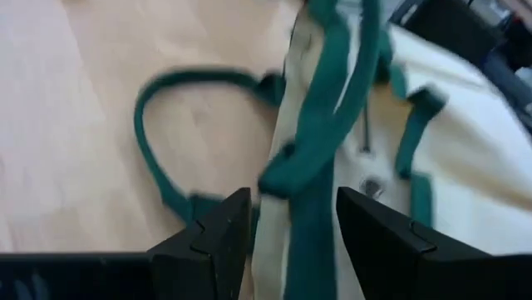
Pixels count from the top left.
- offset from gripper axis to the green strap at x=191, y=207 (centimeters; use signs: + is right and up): [-5.0, -2.0]
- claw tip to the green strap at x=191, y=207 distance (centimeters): 6.0
